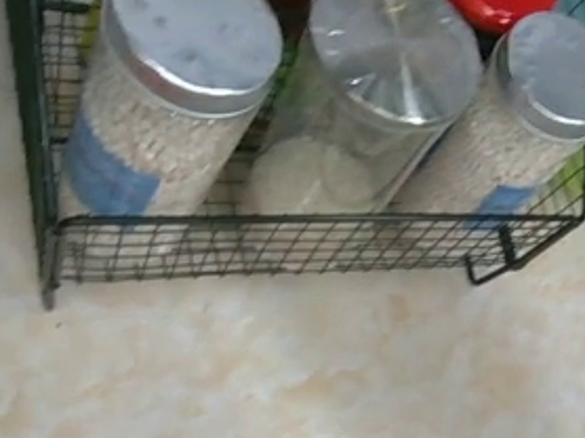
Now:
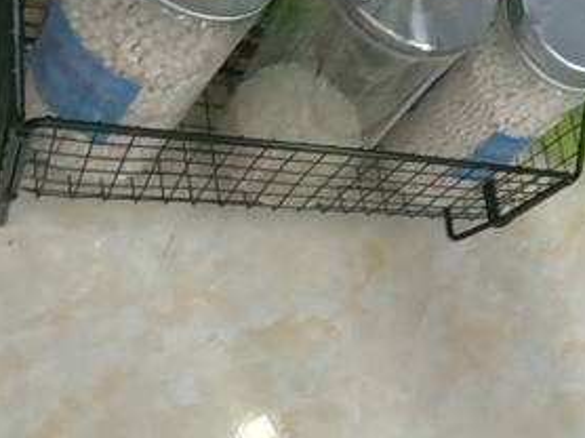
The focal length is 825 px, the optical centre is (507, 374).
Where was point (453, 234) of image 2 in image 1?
[474, 280]
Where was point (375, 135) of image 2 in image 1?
[384, 198]
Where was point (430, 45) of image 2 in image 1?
[420, 118]
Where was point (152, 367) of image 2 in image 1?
[194, 430]
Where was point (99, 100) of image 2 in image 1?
[125, 194]
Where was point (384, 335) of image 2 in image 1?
[412, 383]
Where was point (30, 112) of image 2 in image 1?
[64, 212]
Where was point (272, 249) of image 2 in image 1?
[300, 309]
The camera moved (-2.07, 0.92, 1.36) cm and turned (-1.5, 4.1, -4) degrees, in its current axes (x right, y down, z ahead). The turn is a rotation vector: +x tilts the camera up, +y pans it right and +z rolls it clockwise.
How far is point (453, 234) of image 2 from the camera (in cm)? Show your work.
Same point in image 1: (474, 280)
Lens distortion: small
Corrected for the turn = (474, 280) rotated by (1.5, -4.1, 4) degrees = (422, 253)
Shift in x = 422 - 453 = -31 px
Pixels from centre = 422 - 507 = -85 px
Depth = (focal length * move right - pixels from centre * move ahead) / shift = (825 * (-2.07) - (-85) * 1.36) / (-31) = (-1707.75 - (-115.6)) / (-31) = -1592.15 / (-31) = 51.4 cm
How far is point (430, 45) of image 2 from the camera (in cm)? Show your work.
Same point in image 1: (420, 118)
Lens distortion: small
Corrected for the turn = (420, 118) rotated by (1.5, -4.1, 4) degrees = (378, 84)
Shift in x = 378 - 430 = -52 px
Pixels from centre = 378 - 507 = -129 px
Depth = (focal length * move right - pixels from centre * move ahead) / shift = (825 * (-2.07) - (-129) * 1.36) / (-52) = (-1707.75 - (-175.44)) / (-52) = -1532.31 / (-52) = 29.5 cm
